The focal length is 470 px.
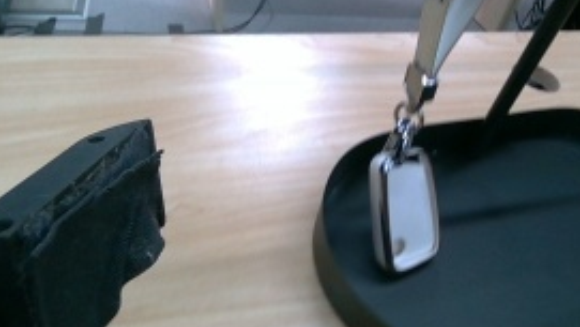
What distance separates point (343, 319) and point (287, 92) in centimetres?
18.7

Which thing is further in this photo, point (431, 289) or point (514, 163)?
point (514, 163)

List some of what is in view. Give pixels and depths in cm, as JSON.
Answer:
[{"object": "fob", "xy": [405, 214], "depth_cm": 25.0}]

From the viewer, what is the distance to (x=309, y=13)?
1733 mm

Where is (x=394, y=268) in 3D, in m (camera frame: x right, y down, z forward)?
(0.058, 0.057, 0.254)

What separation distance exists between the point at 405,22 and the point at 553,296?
5.633ft

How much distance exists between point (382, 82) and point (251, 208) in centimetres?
17.8

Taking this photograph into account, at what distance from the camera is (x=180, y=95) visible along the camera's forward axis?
13.77 inches

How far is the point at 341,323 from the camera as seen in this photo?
24.2 centimetres

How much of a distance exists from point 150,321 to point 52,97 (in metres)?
0.183

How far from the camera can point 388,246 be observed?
0.252 m

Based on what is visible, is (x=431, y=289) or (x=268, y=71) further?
(x=268, y=71)

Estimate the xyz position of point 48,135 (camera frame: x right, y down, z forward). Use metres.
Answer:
(-0.150, -0.018, 0.307)

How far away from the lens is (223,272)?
0.836 feet

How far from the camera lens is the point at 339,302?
0.239m

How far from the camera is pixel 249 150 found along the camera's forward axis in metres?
0.319

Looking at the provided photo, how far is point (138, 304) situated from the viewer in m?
0.239

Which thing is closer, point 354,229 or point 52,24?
point 354,229
